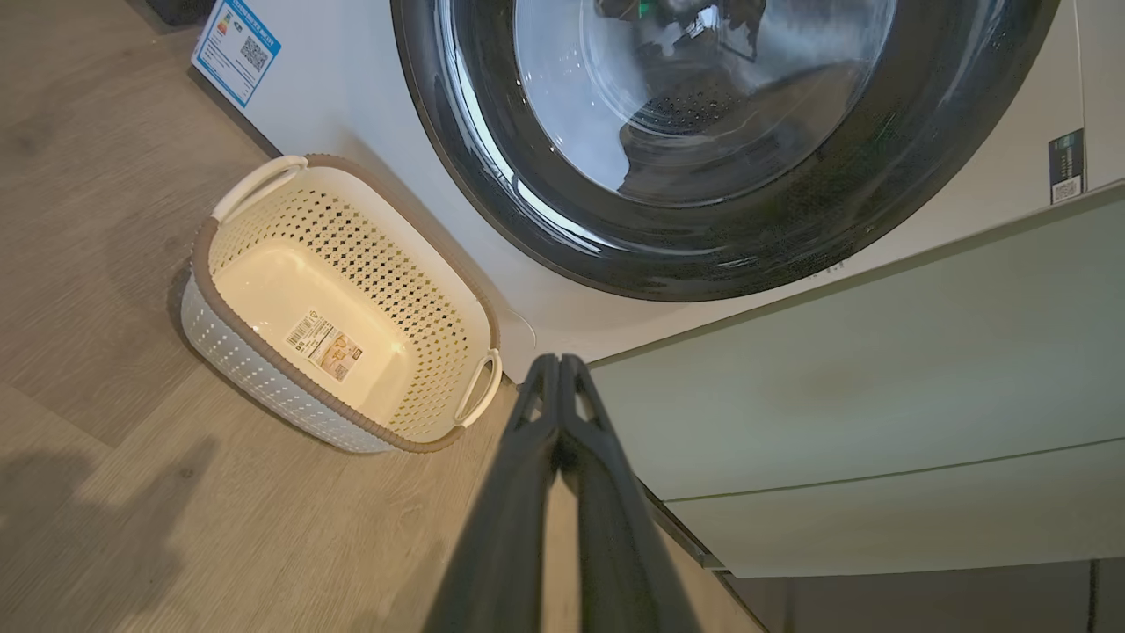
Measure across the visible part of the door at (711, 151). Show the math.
True size ≈ 47.3 cm
Edges: (435, 151), (976, 151)
Apparent size = 976 - 435 = 541 px
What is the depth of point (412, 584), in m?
0.50
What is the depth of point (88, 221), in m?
0.38
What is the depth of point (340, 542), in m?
0.45
